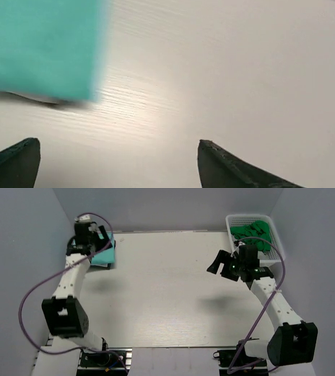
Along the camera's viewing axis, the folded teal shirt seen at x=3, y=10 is 11 in out.
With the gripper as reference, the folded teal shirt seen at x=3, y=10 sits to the left.
